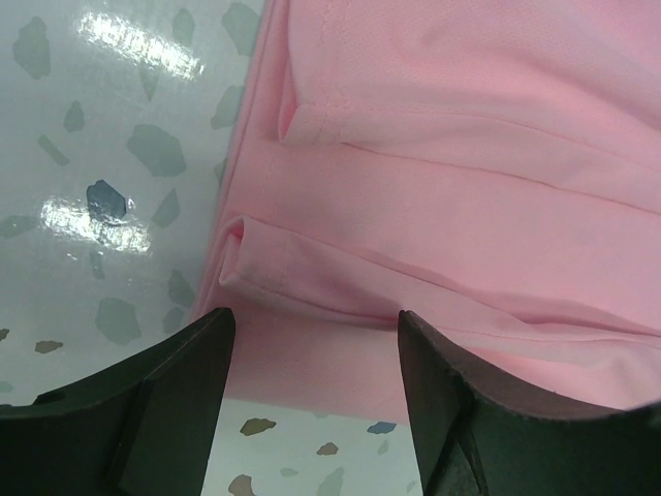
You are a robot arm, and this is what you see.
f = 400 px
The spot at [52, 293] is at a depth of 142 mm.
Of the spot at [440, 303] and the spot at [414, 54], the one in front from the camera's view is the spot at [414, 54].
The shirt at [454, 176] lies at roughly 167 mm from the camera.
